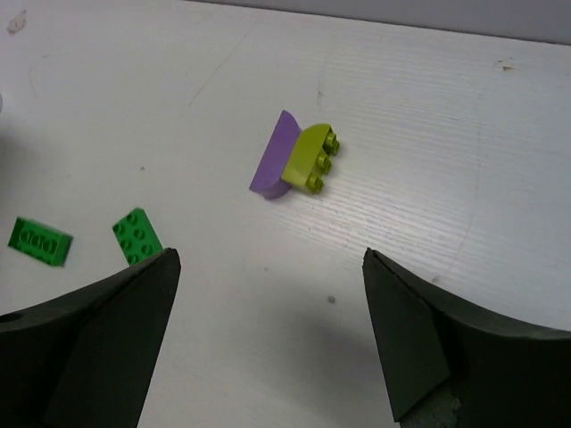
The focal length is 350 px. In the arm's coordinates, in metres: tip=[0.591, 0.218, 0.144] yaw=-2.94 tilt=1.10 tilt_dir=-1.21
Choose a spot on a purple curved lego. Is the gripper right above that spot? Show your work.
Purple curved lego: at (266, 183)
Spot straight below the gripper: (324, 270)
Gap right in the image ≈ -0.035 m
Gap up in the image ≈ 0.061 m
Image right, in the arm's axes = (cos(yaw), sin(yaw)) = (cos(-2.94), sin(-2.94)) = (-0.980, -0.200)
Image up, in the arm's axes = (-sin(yaw), cos(yaw)) = (0.200, -0.980)
Move = gap right × image right + gap up × image up = -0.035 × (-0.980, -0.200) + 0.061 × (0.200, -0.980) = (0.047, -0.053) m
Goal = tip + move = (0.591, 0.218) + (0.047, -0.053) = (0.638, 0.165) m
Length of the move = √(0.047² + (-0.053)²) = 0.071 m
Lined up (within 0.02 m)? 0.071 ≥ 0.02, so no
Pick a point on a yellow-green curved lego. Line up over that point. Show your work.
Yellow-green curved lego: at (308, 164)
Spot straight below the gripper: (324, 270)
Gap right in the image ≈ -0.005 m
Gap up in the image ≈ 0.072 m
Image right, in the arm's axes = (cos(yaw), sin(yaw)) = (cos(-2.94), sin(-2.94)) = (-0.980, -0.200)
Image up, in the arm's axes = (-sin(yaw), cos(yaw)) = (0.200, -0.980)
Move = gap right × image right + gap up × image up = -0.005 × (-0.980, -0.200) + 0.072 × (0.200, -0.980) = (0.019, -0.070) m
Goal = tip + move = (0.591, 0.218) + (0.019, -0.070) = (0.610, 0.148) m
Length of the move = √(0.019² + (-0.070)²) = 0.073 m
Lined up to begin with (within 0.02 m)? 0.073 ≥ 0.02, so no
